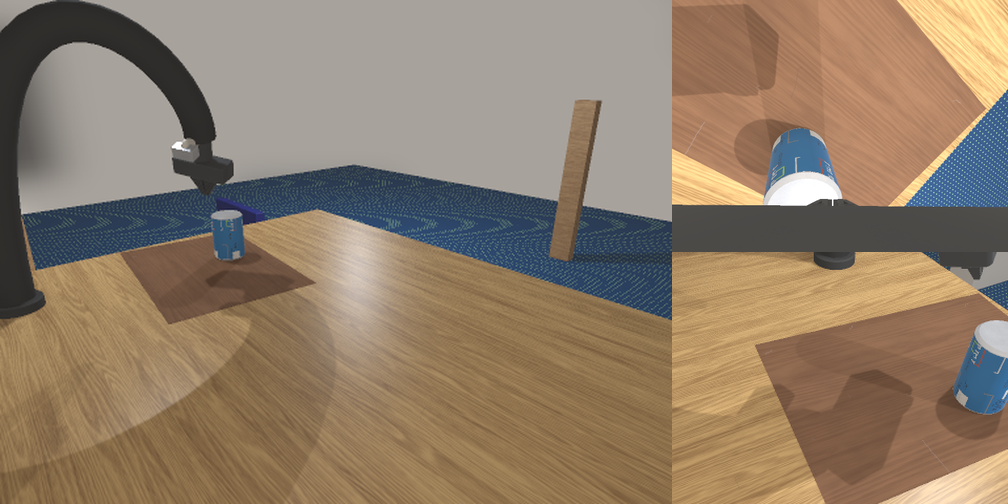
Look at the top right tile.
[request] how far is the point at (860, 177) from the can at (799, 170) in real life
a: 166 mm
b: 91 mm
[reply] a
[request] I want to know how far the can at (799, 170) is from the camera.
a: 94 mm
b: 186 mm
c: 371 mm
[reply] b
[request] depth of the point at (833, 5)
a: 361 mm
b: 235 mm
[reply] b
